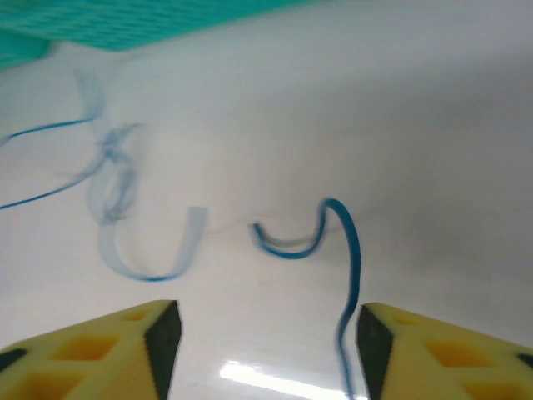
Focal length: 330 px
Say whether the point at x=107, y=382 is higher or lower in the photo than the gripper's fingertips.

Lower.

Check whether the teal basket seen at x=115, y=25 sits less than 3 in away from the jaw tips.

No.

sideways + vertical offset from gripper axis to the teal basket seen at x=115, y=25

3.2 in left / 3.1 in up.

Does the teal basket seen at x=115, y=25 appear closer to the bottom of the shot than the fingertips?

No.

